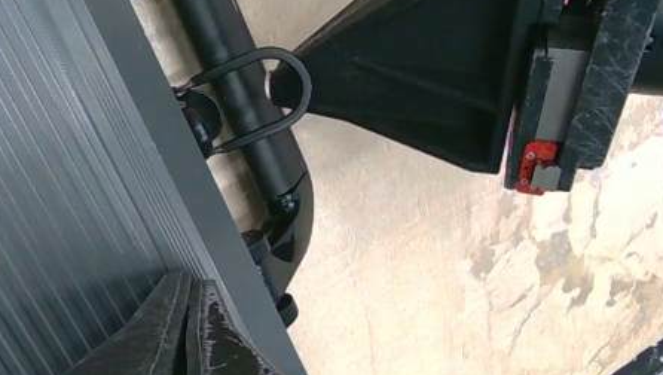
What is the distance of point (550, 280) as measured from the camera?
35.2 centimetres

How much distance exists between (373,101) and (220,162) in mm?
68

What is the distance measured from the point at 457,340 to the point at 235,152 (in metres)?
0.155

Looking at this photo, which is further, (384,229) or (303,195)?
(384,229)

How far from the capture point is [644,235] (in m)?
0.381

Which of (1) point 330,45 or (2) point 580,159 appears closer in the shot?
(2) point 580,159

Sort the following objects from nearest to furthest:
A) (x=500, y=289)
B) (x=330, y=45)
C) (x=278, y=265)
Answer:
(x=330, y=45) < (x=278, y=265) < (x=500, y=289)

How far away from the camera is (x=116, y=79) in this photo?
131 mm

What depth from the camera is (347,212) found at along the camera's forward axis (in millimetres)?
285

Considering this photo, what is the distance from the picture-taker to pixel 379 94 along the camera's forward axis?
0.680ft

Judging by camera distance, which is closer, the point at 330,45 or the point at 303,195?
the point at 330,45

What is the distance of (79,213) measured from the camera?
13.1 centimetres

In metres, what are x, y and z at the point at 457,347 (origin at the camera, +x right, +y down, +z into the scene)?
(0.059, 0.078, 0.328)

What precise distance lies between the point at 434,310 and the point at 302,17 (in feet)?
0.497

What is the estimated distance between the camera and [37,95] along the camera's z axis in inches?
4.88

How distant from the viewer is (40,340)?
0.131m

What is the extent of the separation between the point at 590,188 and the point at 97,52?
291 mm

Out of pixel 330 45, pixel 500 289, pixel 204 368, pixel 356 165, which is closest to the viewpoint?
pixel 204 368

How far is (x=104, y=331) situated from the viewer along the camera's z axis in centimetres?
13.8

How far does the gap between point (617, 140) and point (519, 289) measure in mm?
94

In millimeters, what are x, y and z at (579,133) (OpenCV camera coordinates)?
(61, -14, 174)

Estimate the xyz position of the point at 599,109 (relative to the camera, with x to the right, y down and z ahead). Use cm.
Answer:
(6.4, -1.9, 16.7)

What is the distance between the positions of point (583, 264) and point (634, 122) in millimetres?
78
